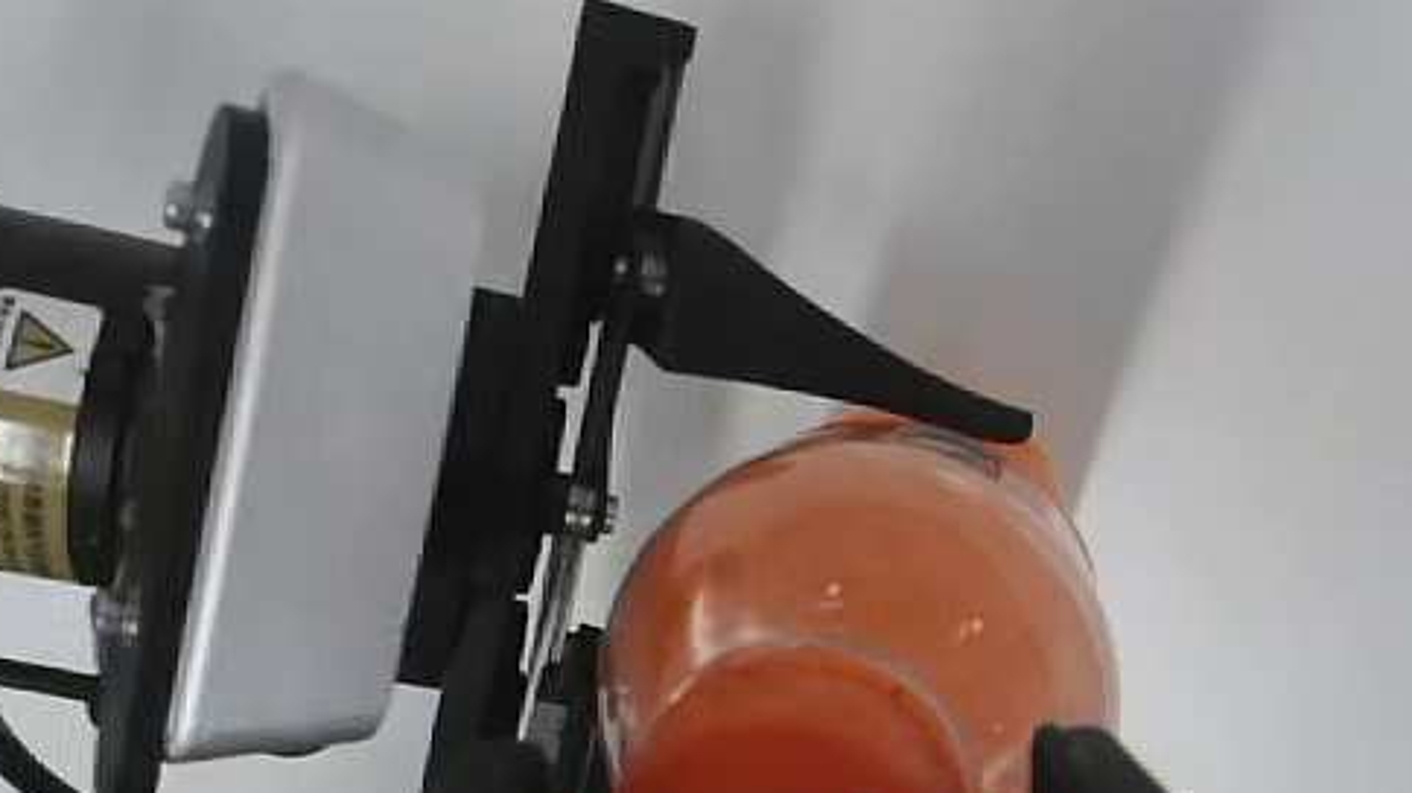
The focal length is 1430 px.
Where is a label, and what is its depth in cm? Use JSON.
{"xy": [33, 339], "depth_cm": 21.0}
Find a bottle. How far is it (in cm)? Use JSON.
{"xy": [754, 744], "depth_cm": 11.1}
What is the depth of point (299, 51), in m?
0.35
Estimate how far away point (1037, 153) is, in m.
0.33
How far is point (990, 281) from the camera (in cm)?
33.3
